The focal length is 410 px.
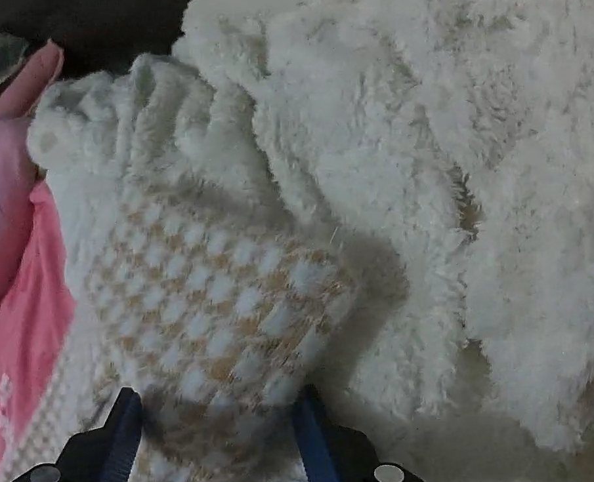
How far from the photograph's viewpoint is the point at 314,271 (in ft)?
0.331

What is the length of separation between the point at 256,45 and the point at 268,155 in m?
0.061

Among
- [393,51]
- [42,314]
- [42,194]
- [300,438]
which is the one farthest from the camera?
[42,194]

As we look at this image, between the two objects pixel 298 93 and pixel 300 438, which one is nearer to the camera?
pixel 300 438

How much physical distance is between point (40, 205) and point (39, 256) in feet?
0.235

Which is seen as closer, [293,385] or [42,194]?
[293,385]

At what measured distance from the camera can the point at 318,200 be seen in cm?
12.2

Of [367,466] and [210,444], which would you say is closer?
[367,466]

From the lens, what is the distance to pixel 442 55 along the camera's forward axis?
0.344ft

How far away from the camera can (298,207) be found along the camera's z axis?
0.123m

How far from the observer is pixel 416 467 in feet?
0.298

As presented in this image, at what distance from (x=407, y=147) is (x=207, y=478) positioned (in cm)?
10.5

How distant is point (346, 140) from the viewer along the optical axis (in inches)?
4.62

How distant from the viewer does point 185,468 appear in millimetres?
97

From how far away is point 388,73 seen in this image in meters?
0.112

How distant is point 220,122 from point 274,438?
0.375 feet

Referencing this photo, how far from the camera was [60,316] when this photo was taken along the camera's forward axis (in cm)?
26.8

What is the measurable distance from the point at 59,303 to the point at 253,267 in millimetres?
246

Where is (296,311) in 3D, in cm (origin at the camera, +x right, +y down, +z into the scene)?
(0.0, 1.8, 10.0)

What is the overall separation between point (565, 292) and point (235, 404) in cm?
8.7

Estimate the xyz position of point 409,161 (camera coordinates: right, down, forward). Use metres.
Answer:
(0.030, -0.021, 0.102)

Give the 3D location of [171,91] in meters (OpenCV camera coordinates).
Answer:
(-0.059, -0.076, 0.184)

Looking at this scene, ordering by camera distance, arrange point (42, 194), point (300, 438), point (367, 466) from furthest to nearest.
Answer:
point (42, 194), point (300, 438), point (367, 466)
